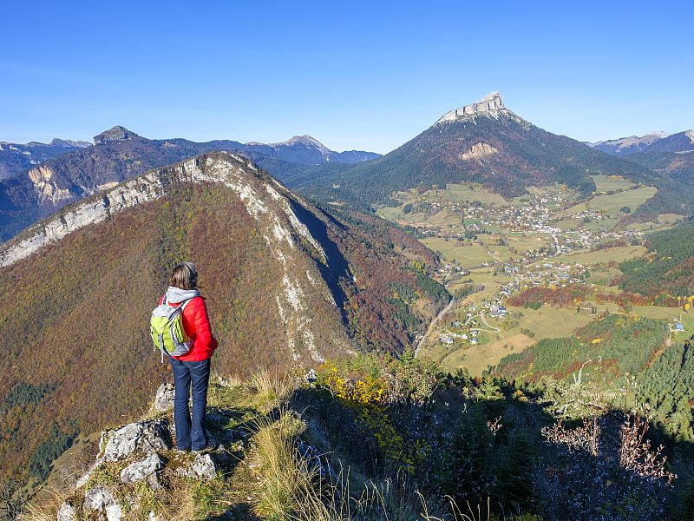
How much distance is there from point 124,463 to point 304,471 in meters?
3.04

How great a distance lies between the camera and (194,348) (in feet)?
20.0

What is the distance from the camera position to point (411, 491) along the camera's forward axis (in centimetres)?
696

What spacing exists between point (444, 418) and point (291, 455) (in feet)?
31.8

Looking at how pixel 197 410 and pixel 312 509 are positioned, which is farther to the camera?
pixel 197 410

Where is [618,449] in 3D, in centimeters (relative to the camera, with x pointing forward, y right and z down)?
(1023, 785, 549)

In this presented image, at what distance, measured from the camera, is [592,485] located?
29.1 ft

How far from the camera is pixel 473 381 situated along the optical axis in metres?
35.5

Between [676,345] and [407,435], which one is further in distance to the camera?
[676,345]

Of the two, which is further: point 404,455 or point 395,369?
point 395,369

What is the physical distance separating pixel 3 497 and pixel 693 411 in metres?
60.9

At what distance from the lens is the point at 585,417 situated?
2101cm

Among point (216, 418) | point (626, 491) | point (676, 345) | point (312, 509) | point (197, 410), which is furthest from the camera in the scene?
point (676, 345)

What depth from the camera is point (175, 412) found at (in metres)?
5.98

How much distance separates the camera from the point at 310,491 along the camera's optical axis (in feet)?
17.0

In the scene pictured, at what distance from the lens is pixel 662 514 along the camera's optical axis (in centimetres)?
1146

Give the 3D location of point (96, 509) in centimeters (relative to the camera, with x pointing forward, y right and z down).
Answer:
(538, -380, 379)

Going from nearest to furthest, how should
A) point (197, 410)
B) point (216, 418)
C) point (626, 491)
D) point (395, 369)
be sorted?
1. point (197, 410)
2. point (216, 418)
3. point (626, 491)
4. point (395, 369)

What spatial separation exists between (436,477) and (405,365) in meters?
7.95

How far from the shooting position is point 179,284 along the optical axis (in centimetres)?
604

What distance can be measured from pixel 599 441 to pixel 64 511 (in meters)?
14.4

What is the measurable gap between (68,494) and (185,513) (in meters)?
2.22

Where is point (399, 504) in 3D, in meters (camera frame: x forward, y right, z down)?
(5.86, 0.87, 4.05)
